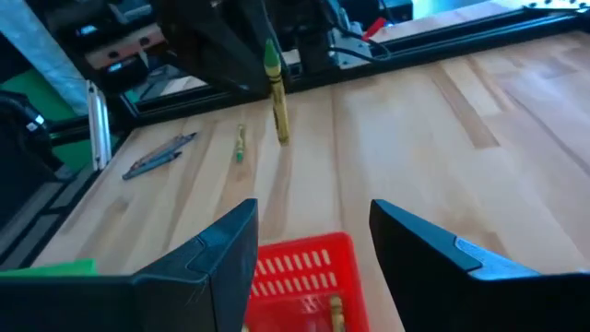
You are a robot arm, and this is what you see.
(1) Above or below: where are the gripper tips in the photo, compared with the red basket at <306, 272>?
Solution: above
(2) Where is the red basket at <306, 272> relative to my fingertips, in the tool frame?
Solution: left 0.1 centimetres, then down 9.7 centimetres, then forward 8.6 centimetres
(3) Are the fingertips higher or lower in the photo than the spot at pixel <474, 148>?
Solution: lower
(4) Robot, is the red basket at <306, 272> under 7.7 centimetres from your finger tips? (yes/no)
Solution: no
